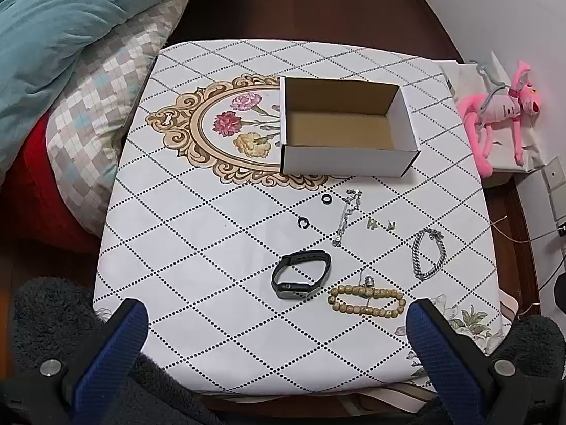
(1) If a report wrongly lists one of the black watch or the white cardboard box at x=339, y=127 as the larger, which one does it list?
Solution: the black watch
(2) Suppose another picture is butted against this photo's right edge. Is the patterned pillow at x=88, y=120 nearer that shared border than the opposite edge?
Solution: no
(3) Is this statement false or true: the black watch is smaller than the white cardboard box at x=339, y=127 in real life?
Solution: true
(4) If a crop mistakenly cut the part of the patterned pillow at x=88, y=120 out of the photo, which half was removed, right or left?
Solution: left
